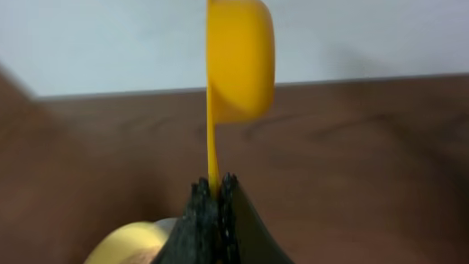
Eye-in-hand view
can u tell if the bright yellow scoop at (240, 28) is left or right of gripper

The bright yellow scoop at (240, 28)? right.

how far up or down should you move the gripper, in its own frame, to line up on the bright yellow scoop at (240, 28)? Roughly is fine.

Move 5 cm up.

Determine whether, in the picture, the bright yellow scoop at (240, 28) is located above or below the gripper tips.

The bright yellow scoop at (240, 28) appears above the gripper tips in the picture.

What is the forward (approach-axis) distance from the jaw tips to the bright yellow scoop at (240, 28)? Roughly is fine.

Around 5 cm forward.

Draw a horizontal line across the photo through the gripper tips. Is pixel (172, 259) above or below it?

Pixel (172, 259) appears below the gripper tips in the photo.

